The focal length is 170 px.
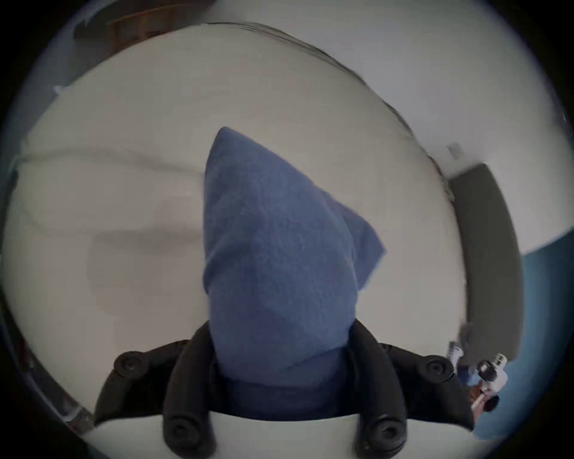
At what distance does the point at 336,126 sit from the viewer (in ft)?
0.968

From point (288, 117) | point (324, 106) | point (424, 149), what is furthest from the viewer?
point (424, 149)

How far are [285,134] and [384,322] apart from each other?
1.063 feet

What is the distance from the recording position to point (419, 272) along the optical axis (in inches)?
11.95

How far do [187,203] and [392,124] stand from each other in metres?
0.809

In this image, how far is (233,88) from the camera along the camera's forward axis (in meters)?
0.207

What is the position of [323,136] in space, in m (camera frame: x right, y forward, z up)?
(0.062, 0.261, 0.163)

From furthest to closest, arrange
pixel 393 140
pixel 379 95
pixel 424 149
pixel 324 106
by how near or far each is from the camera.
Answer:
pixel 424 149, pixel 379 95, pixel 393 140, pixel 324 106

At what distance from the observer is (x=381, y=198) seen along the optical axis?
11.47 inches

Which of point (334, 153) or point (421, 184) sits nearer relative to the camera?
point (334, 153)

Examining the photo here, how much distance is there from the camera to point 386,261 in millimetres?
247

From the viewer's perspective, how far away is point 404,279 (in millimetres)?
266

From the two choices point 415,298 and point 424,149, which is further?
point 424,149

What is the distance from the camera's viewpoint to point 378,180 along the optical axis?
1.004 ft

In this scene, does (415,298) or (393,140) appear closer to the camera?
(415,298)

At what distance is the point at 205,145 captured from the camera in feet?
0.543

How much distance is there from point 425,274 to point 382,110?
691 millimetres

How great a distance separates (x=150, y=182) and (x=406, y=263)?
1.375 ft

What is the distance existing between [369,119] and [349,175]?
0.319m

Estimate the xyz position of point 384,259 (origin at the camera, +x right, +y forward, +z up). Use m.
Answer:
(0.160, 0.247, -0.048)

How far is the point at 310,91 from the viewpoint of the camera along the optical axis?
301 mm

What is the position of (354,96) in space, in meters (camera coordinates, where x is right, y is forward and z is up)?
(0.227, 0.431, 0.456)

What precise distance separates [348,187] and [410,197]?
27.6cm
